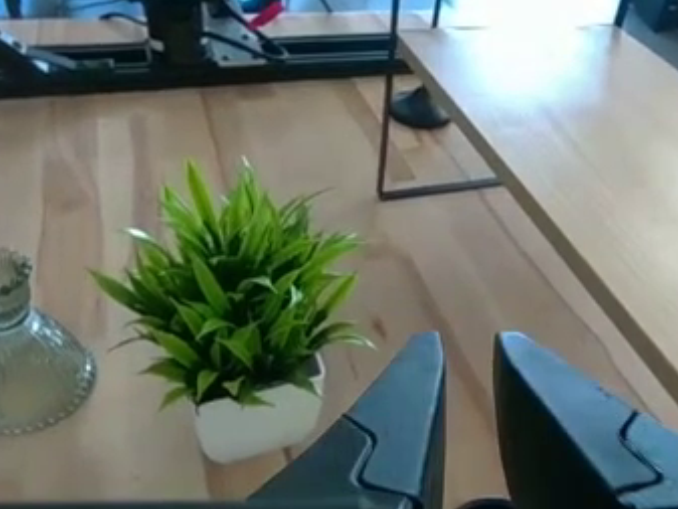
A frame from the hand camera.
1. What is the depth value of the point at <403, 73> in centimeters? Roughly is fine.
76
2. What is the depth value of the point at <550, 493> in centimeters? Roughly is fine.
8
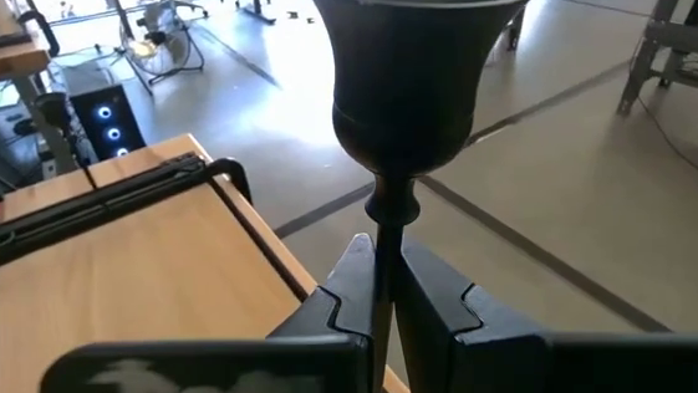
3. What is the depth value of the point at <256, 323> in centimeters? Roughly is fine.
30
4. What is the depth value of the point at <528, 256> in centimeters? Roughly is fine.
161
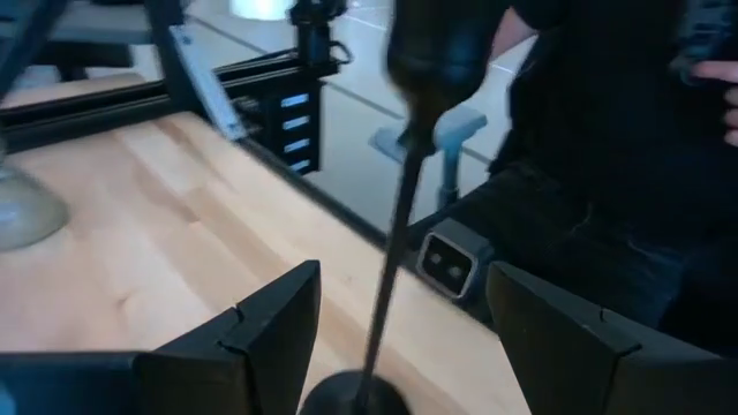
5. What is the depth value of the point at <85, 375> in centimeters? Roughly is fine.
4
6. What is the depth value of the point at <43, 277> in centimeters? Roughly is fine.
28
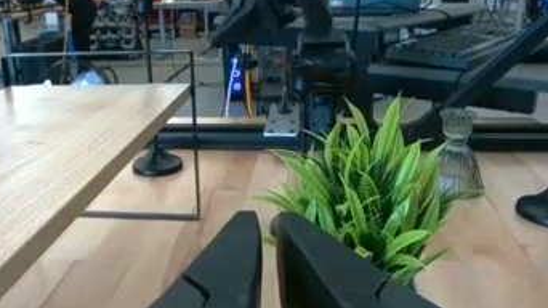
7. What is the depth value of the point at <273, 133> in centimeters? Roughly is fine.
73
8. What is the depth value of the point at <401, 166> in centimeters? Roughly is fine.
30
